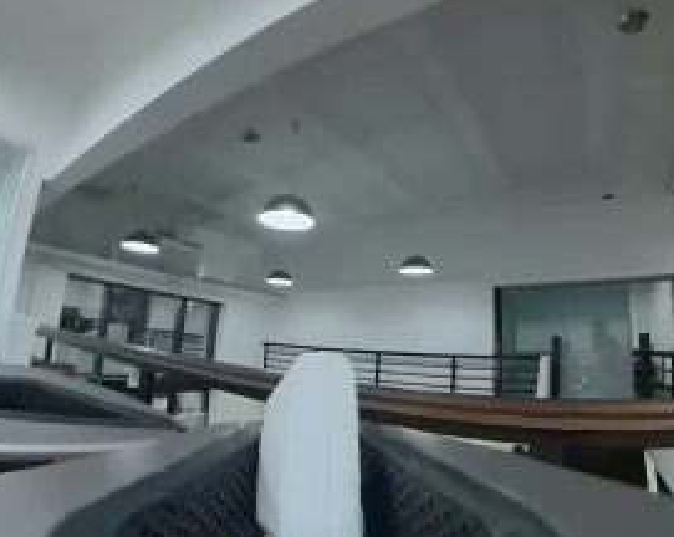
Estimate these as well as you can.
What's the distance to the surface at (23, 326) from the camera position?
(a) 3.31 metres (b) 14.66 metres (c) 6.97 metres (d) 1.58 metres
d
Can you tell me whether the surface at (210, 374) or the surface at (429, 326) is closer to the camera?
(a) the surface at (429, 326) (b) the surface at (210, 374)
b
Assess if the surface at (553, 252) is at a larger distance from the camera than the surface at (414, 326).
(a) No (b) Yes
a
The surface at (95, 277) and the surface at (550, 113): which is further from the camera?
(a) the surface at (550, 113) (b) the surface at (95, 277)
b
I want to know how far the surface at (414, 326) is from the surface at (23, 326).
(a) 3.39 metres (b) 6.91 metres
b
